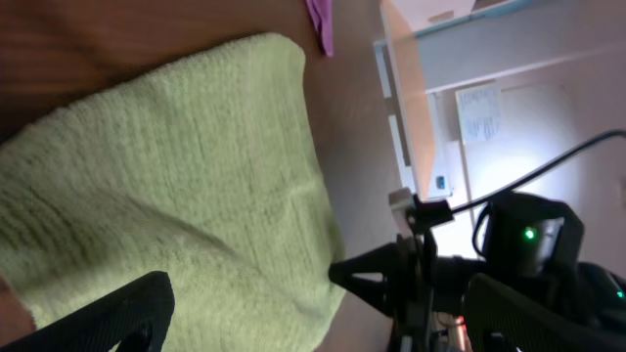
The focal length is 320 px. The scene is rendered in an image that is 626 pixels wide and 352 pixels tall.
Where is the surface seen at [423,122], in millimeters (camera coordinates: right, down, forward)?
(586, -294, 1726)

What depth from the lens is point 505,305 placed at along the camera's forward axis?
0.245 feet

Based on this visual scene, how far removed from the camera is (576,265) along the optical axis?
276 millimetres

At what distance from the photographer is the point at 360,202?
0.52m

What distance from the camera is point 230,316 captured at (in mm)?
204

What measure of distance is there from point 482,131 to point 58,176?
11.472 feet

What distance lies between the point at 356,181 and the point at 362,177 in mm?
40

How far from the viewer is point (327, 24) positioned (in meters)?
0.44

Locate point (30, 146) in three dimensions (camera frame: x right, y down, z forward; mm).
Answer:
(-110, -12, 122)

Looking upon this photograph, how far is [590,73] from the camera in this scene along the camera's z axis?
271.8cm

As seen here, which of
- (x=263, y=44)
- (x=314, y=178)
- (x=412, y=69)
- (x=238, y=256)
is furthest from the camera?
(x=412, y=69)

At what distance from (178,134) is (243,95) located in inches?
3.19

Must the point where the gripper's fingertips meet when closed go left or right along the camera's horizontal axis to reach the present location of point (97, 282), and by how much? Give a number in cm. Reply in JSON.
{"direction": "left", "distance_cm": 9.3}

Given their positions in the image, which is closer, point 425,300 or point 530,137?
point 425,300

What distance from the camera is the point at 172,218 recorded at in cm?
17.7

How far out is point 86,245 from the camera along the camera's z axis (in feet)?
0.44

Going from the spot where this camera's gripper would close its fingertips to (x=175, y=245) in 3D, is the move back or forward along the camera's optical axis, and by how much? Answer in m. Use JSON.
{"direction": "forward", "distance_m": 0.077}

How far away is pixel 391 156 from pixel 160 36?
0.73 metres

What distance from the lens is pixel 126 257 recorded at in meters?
0.15

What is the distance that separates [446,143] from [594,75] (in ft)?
4.27

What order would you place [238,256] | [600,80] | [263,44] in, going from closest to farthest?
[238,256], [263,44], [600,80]

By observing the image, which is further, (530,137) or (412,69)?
(530,137)

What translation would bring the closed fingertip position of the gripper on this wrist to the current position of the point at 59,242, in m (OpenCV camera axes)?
(-0.101, -0.008, 0.030)

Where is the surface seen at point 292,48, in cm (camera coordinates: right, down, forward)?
(-2.5, -14.2, 35.0)

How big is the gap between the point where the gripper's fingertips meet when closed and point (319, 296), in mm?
248

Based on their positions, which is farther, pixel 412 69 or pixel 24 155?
pixel 412 69

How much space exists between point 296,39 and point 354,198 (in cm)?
24.5
